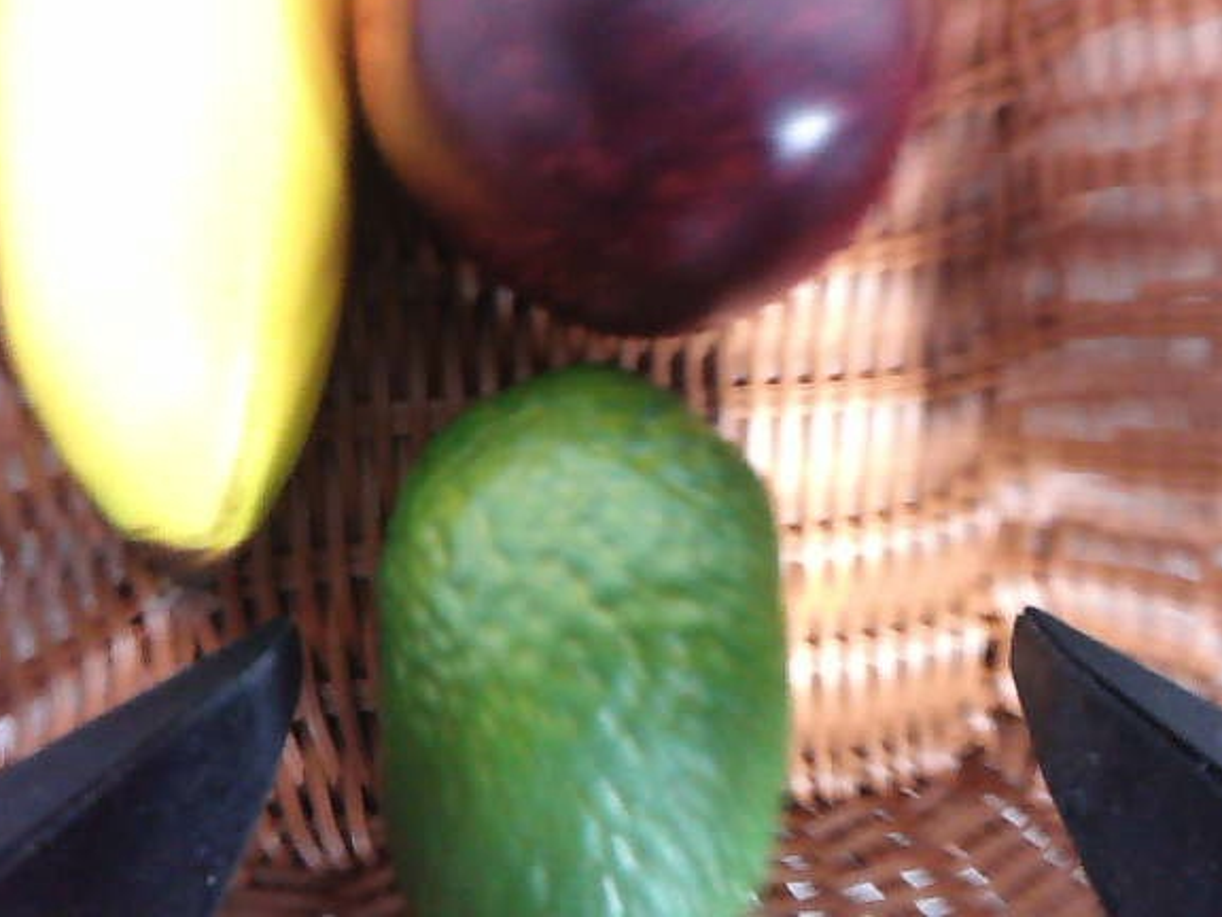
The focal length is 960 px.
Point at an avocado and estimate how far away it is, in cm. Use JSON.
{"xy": [580, 663], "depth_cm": 10.2}
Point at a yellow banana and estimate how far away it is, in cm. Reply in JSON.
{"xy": [168, 217], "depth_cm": 10.6}
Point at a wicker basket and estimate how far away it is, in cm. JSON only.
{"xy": [1068, 323], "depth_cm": 15.0}
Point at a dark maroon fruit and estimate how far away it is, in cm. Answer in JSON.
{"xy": [646, 88], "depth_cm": 9.1}
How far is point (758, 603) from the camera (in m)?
0.12
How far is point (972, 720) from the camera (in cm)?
17.6
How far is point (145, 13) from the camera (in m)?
0.10
